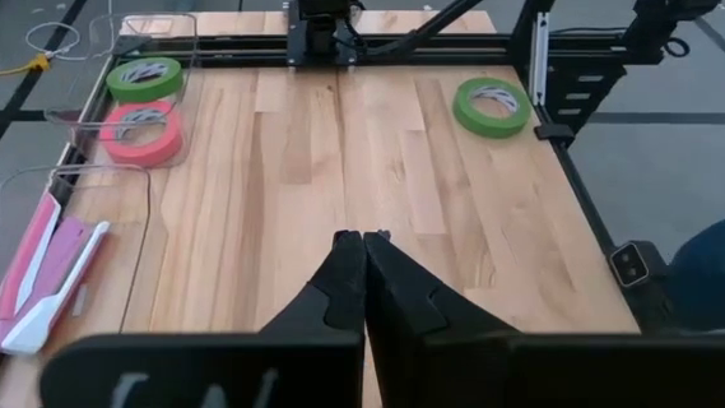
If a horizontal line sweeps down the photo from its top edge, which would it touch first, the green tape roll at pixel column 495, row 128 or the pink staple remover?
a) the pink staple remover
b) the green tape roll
b
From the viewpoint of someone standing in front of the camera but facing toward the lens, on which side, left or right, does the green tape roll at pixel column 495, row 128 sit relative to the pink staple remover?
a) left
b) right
a
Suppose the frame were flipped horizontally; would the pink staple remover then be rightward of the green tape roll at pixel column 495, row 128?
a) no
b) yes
b
